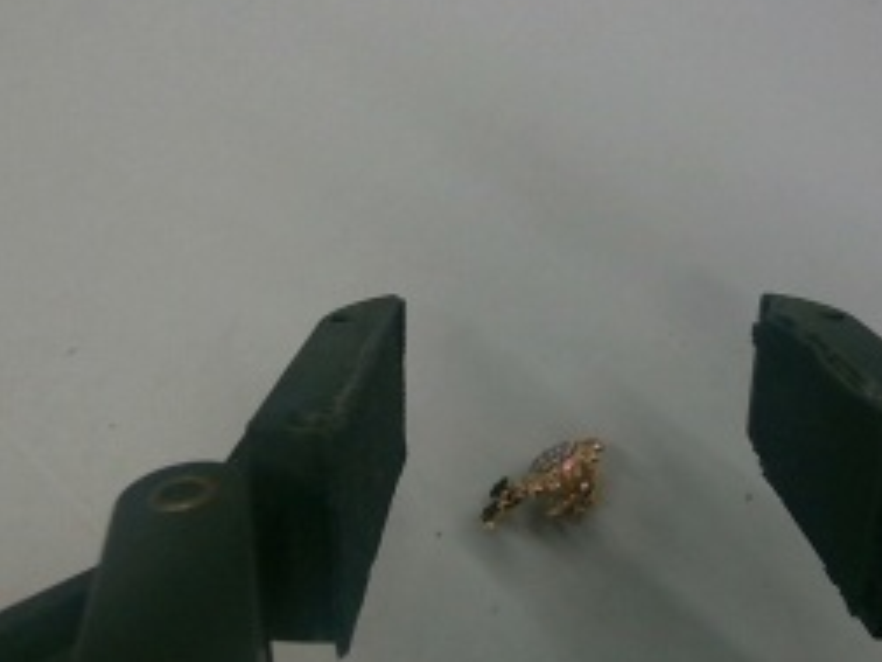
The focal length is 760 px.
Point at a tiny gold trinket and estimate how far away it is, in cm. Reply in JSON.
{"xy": [554, 485], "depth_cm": 11.5}
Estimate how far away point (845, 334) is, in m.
0.085
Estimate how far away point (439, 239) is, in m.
0.140
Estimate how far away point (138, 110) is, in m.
0.152
